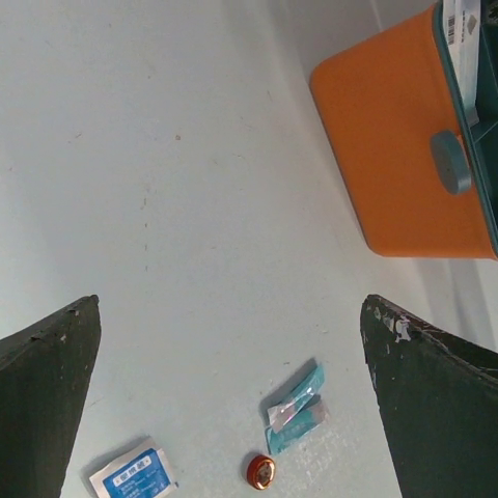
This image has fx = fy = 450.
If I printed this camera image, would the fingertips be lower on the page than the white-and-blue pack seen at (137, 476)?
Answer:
no
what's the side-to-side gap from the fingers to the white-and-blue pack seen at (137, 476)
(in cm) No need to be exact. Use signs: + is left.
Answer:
6
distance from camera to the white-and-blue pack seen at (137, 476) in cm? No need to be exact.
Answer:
30
